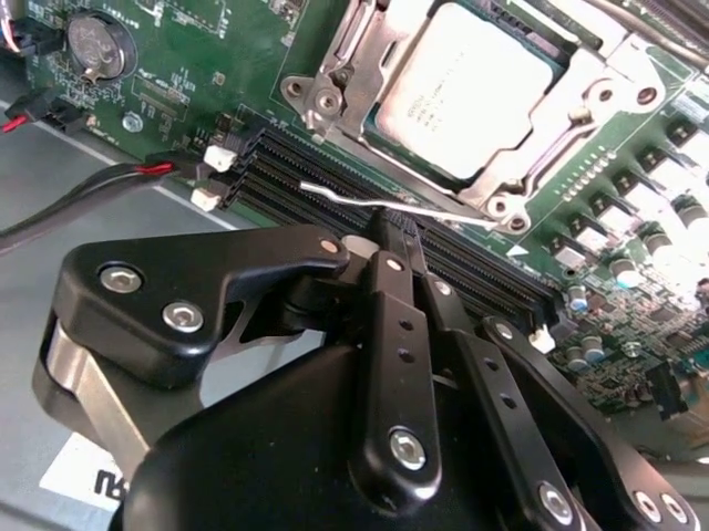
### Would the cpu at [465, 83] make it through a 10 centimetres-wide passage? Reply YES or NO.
YES.

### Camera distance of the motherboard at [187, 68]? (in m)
0.152 metres.

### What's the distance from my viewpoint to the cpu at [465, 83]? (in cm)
12.9 centimetres.

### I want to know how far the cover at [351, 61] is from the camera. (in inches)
5.3 inches.

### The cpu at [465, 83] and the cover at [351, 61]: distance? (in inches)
1.4 inches.

